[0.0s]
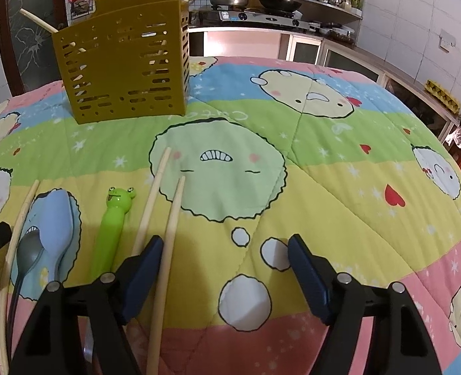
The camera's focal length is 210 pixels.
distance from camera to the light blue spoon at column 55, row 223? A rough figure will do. The light blue spoon at column 55, row 223 lies at roughly 110 mm from the camera.
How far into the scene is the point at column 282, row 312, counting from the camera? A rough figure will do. The point at column 282, row 312 lies at roughly 96 mm from the camera.
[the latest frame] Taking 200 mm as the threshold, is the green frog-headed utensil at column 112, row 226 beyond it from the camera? no
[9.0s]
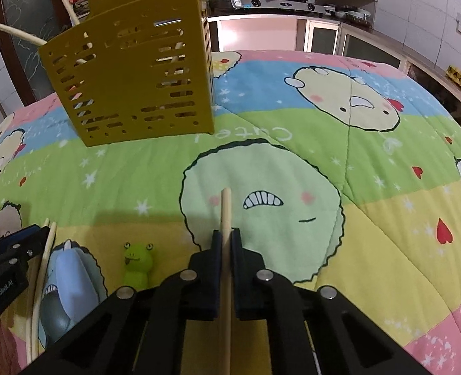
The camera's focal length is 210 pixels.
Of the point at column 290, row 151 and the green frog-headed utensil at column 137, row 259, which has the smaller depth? Of the point at column 290, row 151 and the green frog-headed utensil at column 137, row 259, nearest the camera position is the green frog-headed utensil at column 137, row 259.
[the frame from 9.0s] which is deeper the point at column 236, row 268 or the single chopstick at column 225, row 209 Of the two, the point at column 236, row 268 and the single chopstick at column 225, row 209, the farther is the single chopstick at column 225, row 209.
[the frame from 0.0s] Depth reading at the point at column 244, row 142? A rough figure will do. The estimated depth of the point at column 244, row 142 from the camera is 183 mm.
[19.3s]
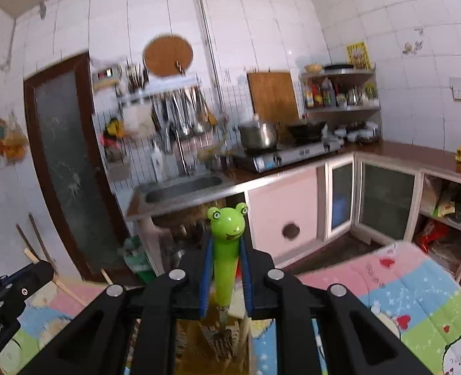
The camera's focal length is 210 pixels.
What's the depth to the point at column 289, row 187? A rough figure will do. Looking through the camera, the point at column 289, row 187 is about 1222 mm away.
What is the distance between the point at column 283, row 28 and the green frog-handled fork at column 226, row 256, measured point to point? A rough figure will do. Measured in 3D, the distance from the point at column 283, row 28 to the green frog-handled fork at column 226, row 256 is 2115 mm.
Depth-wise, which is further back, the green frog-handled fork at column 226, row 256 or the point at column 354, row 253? Measured from the camera, the farther of the green frog-handled fork at column 226, row 256 and the point at column 354, row 253 is the point at column 354, row 253.
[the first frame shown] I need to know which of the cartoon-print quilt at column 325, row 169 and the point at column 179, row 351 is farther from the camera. In terms of distance to the camera, between the cartoon-print quilt at column 325, row 169 and the point at column 179, row 351 the larger belongs to the cartoon-print quilt at column 325, row 169.
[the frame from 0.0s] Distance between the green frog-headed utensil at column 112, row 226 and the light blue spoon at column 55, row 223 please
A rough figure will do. The actual distance between the green frog-headed utensil at column 112, row 226 and the light blue spoon at column 55, row 223 is close to 53 mm.
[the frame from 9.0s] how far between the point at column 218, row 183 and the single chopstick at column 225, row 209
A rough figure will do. A string stretched from the point at column 218, row 183 to the single chopstick at column 225, row 209 would measure 27 mm.
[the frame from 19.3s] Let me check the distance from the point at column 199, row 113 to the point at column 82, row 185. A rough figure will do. The straight-line distance between the point at column 199, row 113 and the point at column 82, row 185 is 1049 mm.
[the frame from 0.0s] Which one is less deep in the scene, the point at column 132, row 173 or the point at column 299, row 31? In the comparison between the point at column 132, row 173 and the point at column 299, row 31, the closer to the camera is the point at column 132, row 173.
